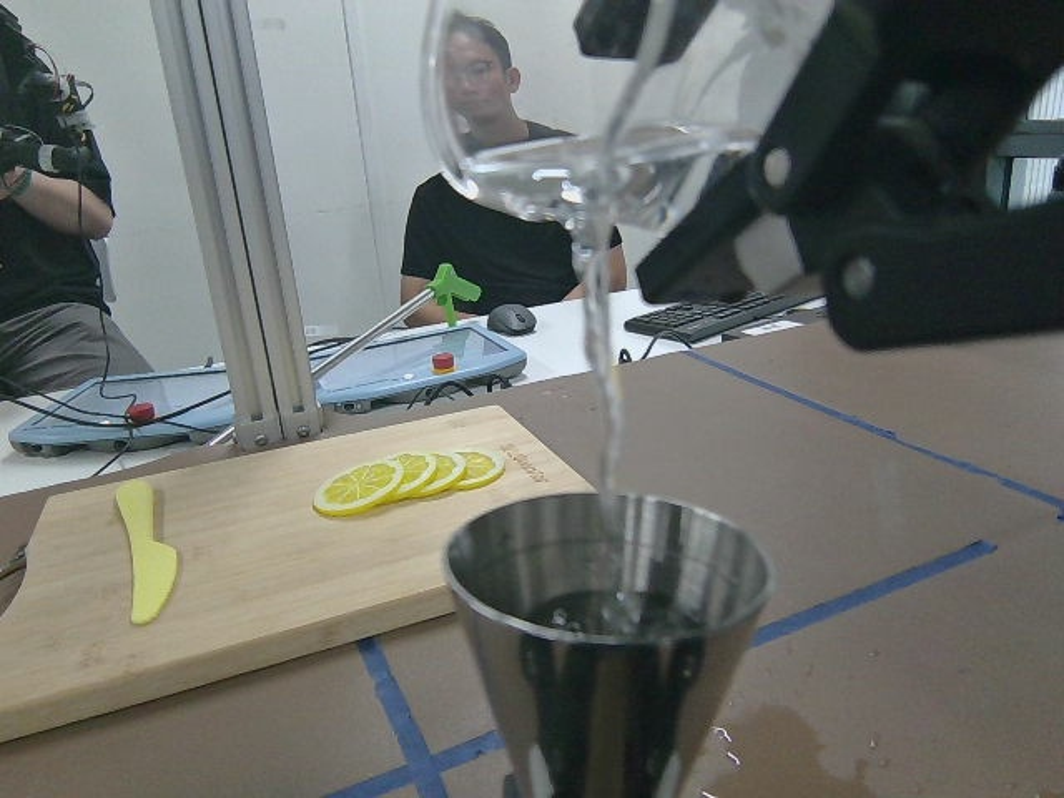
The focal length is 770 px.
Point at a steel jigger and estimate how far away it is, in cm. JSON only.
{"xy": [607, 650], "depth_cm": 9.4}
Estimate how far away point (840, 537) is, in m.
0.44
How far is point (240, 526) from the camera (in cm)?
46.6
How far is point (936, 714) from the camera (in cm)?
31.1
